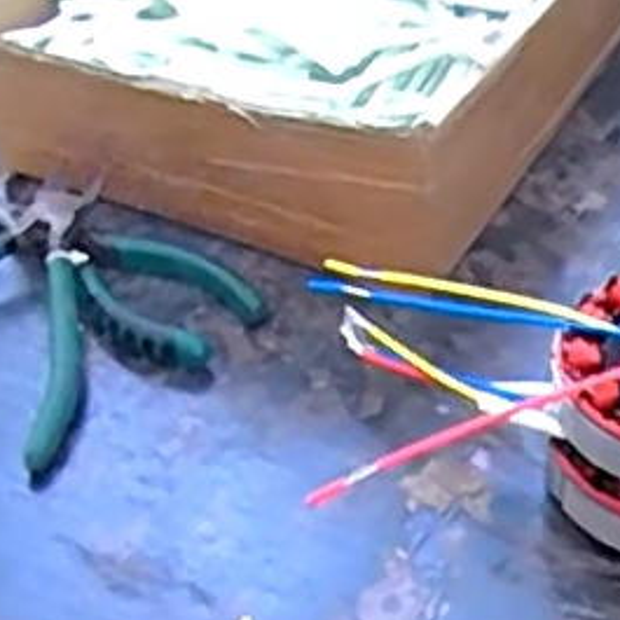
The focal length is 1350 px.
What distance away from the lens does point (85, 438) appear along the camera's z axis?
0.53m

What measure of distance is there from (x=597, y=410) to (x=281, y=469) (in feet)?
0.42

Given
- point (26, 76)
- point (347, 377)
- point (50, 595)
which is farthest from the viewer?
point (26, 76)

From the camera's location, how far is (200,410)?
20.98 inches

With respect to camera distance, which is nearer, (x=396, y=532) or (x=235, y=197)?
(x=396, y=532)

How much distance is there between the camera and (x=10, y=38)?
614 millimetres

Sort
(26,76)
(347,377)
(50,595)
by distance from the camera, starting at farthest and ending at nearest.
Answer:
(26,76)
(347,377)
(50,595)

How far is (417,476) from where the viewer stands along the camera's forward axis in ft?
1.63

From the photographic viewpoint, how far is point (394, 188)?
53.3 centimetres

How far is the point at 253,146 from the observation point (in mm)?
538

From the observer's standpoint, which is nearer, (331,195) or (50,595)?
(50,595)

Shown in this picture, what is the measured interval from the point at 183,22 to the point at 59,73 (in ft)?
0.19

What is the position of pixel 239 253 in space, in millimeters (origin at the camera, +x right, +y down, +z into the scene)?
(-31, -25, 598)

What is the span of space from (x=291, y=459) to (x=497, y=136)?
16.7cm

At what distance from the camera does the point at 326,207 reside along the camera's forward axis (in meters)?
0.56

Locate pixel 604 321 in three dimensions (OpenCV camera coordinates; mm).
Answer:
(101, 4, 459)

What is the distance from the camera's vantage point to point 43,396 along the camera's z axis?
0.54 m

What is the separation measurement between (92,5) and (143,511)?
0.25m

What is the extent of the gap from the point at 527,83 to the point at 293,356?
0.15 m

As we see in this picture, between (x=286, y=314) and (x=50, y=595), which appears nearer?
(x=50, y=595)

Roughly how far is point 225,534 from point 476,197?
0.19 metres

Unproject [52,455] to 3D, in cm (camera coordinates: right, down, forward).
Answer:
(-9.7, 5.4, 52.3)

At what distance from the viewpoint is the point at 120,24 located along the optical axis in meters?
0.60
